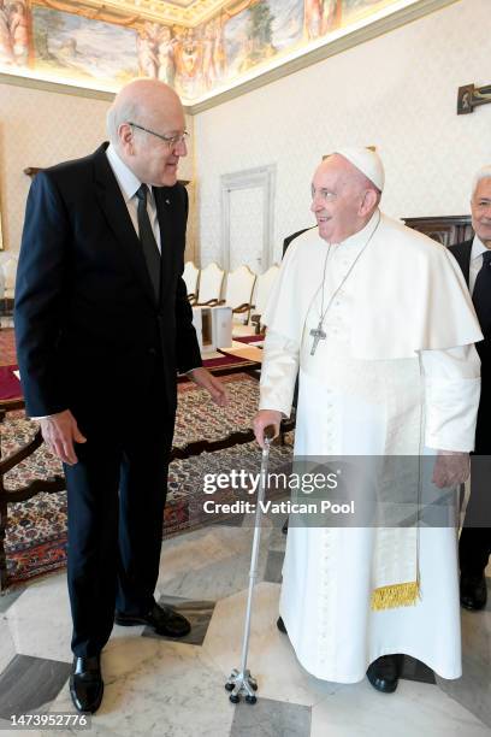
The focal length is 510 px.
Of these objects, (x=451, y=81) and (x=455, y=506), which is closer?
(x=455, y=506)

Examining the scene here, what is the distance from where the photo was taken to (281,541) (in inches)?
118

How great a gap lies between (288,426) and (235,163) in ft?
24.7

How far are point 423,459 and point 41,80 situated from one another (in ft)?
33.3

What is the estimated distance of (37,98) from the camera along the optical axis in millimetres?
9305

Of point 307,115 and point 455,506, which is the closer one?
point 455,506

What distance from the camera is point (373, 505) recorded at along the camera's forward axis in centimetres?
185

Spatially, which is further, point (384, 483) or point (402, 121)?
point (402, 121)

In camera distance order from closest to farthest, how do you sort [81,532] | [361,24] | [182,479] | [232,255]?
1. [81,532]
2. [182,479]
3. [361,24]
4. [232,255]

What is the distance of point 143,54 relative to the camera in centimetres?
1012

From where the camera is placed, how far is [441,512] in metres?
1.92

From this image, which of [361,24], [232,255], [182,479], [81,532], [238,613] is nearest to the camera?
[81,532]

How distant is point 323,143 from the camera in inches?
308

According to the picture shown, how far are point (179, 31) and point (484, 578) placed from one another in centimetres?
1131

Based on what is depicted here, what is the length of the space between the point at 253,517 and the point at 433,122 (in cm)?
532

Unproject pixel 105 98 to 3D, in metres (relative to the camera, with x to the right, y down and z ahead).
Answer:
(-2.72, -5.24, 9.98)

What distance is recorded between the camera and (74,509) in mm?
1806

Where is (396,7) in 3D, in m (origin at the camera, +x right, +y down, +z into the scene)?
(1.86, -4.44, 6.34)

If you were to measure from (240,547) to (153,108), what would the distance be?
2278 millimetres

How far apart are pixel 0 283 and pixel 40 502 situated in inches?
257

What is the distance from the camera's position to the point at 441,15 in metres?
5.91

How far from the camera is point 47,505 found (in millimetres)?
3389

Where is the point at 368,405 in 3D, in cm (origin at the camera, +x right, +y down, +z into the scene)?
(42, 13, 176)
